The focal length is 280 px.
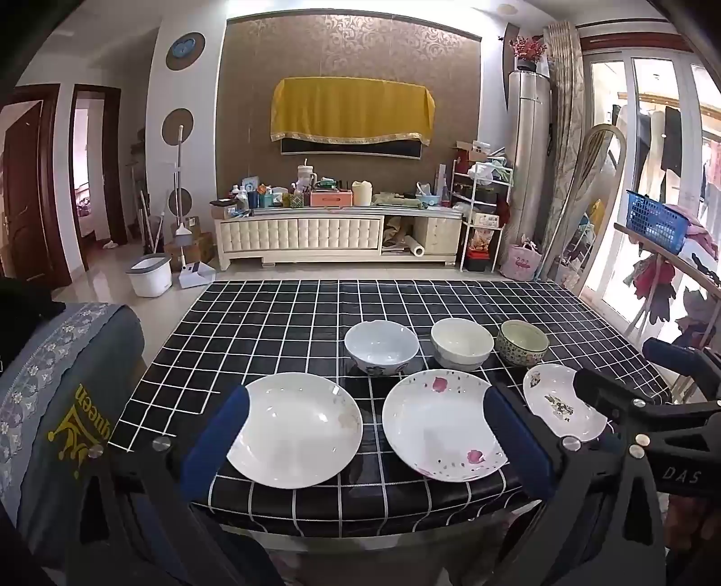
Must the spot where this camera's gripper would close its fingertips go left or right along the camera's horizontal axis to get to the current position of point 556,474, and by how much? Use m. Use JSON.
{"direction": "right", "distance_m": 0.055}

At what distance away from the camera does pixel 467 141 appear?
1868mm

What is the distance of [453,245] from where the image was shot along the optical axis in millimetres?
1977

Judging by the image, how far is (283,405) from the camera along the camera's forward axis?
358 millimetres

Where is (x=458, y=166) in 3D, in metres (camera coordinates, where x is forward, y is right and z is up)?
(1.881, 0.734, 1.060)

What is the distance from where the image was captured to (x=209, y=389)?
37.3cm

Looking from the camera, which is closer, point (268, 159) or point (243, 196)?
point (243, 196)

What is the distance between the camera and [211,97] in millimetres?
1418

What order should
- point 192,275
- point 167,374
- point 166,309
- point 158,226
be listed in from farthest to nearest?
point 158,226 > point 192,275 > point 166,309 > point 167,374

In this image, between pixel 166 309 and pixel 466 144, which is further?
pixel 466 144

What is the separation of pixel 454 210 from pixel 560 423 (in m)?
1.83

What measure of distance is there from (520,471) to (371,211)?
1.79 meters

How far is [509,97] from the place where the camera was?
1.55 m

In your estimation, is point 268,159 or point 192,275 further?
point 268,159

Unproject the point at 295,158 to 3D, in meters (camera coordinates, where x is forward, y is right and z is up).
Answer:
(1.808, -0.508, 1.065)

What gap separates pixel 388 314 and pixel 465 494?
407mm

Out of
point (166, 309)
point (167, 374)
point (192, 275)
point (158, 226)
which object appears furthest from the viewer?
point (158, 226)

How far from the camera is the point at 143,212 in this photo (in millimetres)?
1605

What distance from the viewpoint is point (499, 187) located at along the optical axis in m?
1.72

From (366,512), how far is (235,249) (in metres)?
1.85

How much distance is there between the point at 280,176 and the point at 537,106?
2.08 meters

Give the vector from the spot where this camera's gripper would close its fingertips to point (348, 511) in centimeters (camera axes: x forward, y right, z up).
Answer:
(10.7, -1.7, -19.2)

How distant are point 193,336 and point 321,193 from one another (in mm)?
1392

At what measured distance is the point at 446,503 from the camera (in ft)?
0.81

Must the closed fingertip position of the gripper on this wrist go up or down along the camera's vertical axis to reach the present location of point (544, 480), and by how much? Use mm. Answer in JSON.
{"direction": "down", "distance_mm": 19}

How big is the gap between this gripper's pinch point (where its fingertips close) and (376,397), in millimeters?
286

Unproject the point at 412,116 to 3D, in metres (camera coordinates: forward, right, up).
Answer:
(1.683, 0.351, 1.367)
